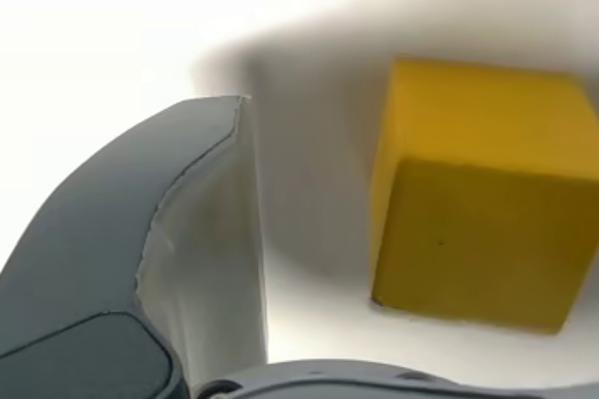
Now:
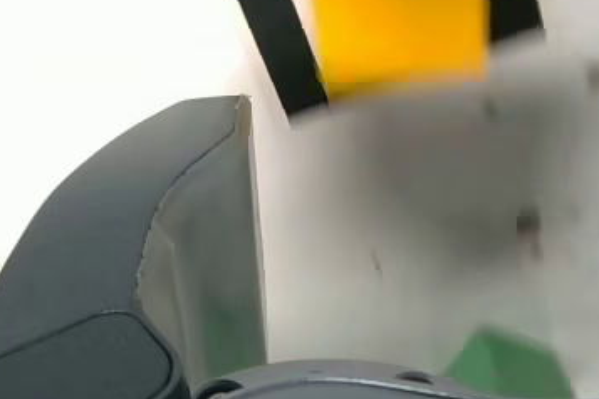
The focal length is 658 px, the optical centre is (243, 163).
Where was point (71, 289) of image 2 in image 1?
on the gripper
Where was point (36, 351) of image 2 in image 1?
on the gripper
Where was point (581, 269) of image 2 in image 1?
out of view
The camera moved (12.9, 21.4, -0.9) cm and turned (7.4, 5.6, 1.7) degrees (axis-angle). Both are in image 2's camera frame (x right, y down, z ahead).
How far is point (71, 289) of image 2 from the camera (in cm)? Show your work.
Match in image 1: it moves with the camera, so can't triangulate
Estimated depth ≈ 7.9 cm
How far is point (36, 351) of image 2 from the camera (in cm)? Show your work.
Match in image 1: it moves with the camera, so can't triangulate
Estimated depth ≈ 7.2 cm
